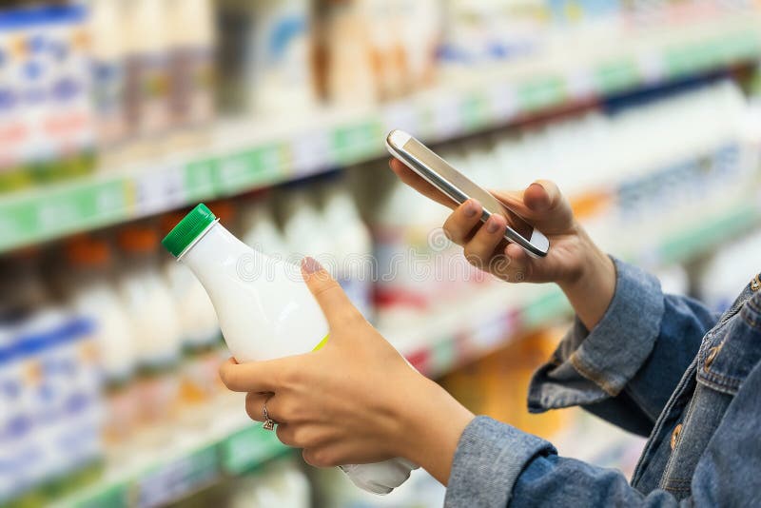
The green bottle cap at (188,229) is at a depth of 96.5 centimetres.
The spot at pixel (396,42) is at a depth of 166.9 centimetres.
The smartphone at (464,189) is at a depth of 103.7 centimetres.
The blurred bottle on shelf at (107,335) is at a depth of 137.3 centimetres.
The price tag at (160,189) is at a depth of 129.9 centimetres.
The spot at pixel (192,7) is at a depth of 139.2 centimetres.
